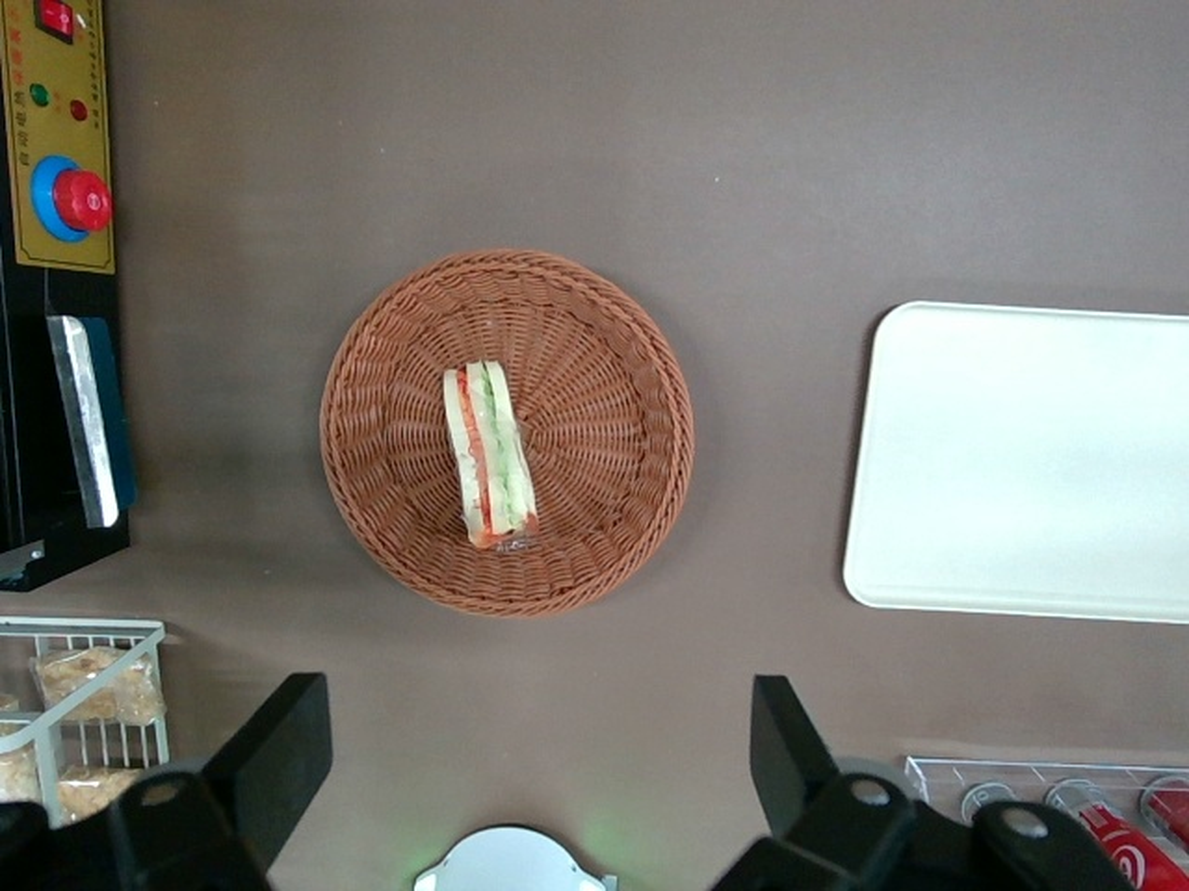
Can you estimate how wide the basket located at (x=601, y=398) actually is?
[A] 29.1 cm [B] 51.8 cm
-> [A] 29.1 cm
From this vantage point, how far off is the triangular white-bread sandwich?
[A] 54.3 cm [B] 77.5 cm
-> [A] 54.3 cm
For my lab report, what is the width of the triangular white-bread sandwich?
[A] 4.8 cm [B] 3.2 cm
-> [A] 4.8 cm
Please, the length of the triangular white-bread sandwich?
[A] 7.9 cm [B] 25.6 cm [C] 14.2 cm
-> [C] 14.2 cm
Give me the direct distance from the triangular white-bread sandwich located at (x=485, y=435) to the basket located at (x=601, y=398).
[A] 10.8 cm [B] 22.1 cm
-> [A] 10.8 cm
